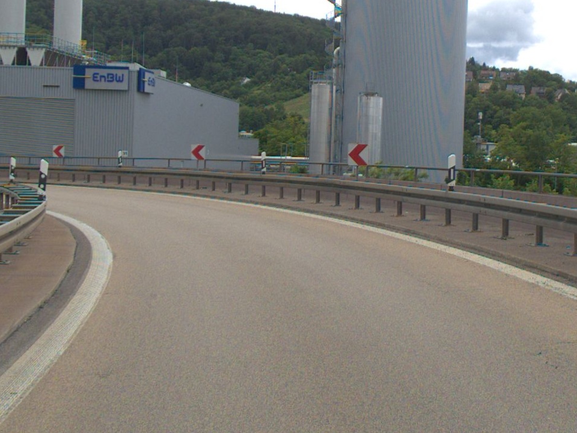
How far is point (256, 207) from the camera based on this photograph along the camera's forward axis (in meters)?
26.7

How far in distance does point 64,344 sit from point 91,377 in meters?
1.34

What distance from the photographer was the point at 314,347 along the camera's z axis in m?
7.86

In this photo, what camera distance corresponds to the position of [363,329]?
866cm

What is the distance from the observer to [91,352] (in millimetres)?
7898

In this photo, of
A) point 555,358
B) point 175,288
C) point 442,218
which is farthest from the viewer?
point 442,218

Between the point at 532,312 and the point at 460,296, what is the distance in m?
1.26

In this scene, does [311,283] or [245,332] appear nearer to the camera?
[245,332]

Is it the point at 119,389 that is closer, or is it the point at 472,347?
the point at 119,389

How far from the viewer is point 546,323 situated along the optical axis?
8.54 m

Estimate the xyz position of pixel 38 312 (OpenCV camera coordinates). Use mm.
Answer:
(-2472, 900, 9870)

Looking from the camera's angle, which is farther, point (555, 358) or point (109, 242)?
point (109, 242)

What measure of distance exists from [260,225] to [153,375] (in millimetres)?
13739

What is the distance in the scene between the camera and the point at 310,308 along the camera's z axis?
9769 mm

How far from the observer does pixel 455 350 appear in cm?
763

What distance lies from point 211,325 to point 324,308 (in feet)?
4.30

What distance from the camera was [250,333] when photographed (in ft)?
28.1

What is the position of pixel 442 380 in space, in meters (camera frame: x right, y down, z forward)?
(1.04, 1.05, 6.57)

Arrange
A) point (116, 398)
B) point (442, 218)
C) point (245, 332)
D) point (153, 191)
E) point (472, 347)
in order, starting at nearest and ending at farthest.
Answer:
point (116, 398) < point (472, 347) < point (245, 332) < point (442, 218) < point (153, 191)

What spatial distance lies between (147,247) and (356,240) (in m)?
3.54

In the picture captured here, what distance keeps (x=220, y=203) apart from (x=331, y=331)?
66.4ft

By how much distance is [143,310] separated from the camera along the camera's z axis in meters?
10.00

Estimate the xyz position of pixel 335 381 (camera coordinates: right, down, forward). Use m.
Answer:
(0.33, 1.10, 6.86)
